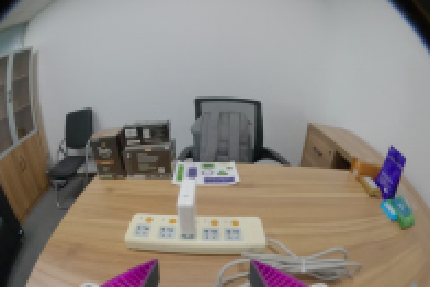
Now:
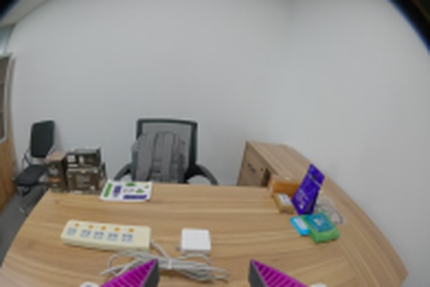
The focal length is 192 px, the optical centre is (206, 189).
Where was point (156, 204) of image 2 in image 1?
[248, 189]
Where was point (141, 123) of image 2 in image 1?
[199, 103]
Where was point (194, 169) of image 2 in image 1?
[261, 152]
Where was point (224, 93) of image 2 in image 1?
[279, 73]
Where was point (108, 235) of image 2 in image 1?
[203, 232]
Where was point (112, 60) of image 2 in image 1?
[154, 41]
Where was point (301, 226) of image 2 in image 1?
[390, 211]
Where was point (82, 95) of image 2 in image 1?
[122, 79]
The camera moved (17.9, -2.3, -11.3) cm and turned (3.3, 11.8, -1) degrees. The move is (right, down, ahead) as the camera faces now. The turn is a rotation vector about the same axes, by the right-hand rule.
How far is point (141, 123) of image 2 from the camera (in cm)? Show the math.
In image 1: (199, 103)
Lens distortion: too large to triangulate
Estimated depth ≈ 117.0 cm
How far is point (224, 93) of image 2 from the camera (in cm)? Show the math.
In image 1: (279, 73)
Lens distortion: too large to triangulate
Estimated depth ≈ 159.5 cm
